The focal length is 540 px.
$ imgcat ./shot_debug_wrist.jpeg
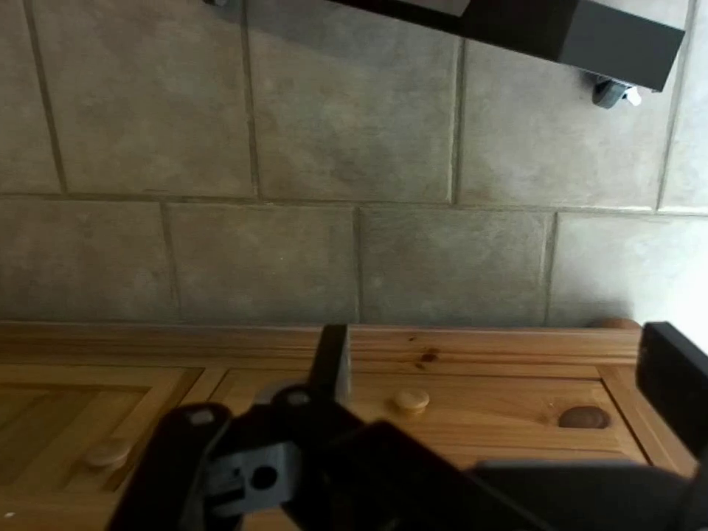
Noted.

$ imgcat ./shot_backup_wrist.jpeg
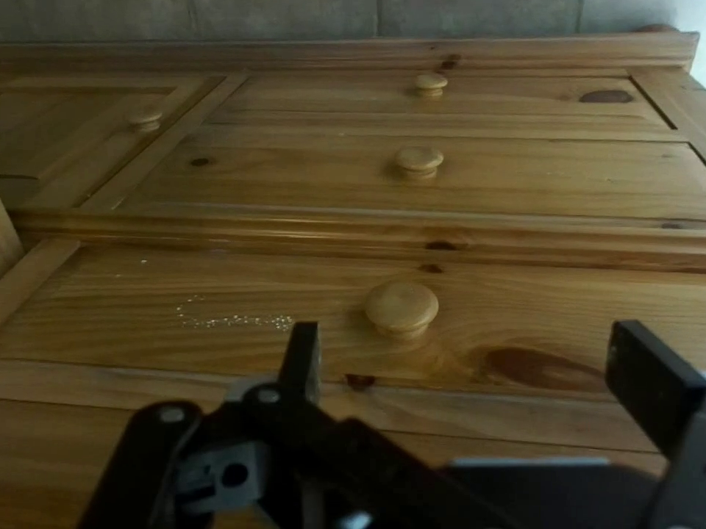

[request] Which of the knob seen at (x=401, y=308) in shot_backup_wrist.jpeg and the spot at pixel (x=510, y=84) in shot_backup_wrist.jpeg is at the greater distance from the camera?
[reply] The spot at pixel (x=510, y=84) in shot_backup_wrist.jpeg
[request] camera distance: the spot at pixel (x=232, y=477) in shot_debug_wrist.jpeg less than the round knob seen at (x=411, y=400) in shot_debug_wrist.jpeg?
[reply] Yep
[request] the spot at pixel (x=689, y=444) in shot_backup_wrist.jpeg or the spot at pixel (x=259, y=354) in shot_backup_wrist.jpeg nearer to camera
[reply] The spot at pixel (x=689, y=444) in shot_backup_wrist.jpeg
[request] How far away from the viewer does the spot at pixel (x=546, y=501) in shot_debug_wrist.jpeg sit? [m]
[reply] 0.085 m
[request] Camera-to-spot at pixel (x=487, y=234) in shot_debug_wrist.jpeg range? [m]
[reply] 0.834 m
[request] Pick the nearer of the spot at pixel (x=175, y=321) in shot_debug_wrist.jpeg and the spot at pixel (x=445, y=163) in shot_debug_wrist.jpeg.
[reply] The spot at pixel (x=445, y=163) in shot_debug_wrist.jpeg
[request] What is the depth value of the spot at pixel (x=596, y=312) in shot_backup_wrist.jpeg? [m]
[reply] 0.336 m
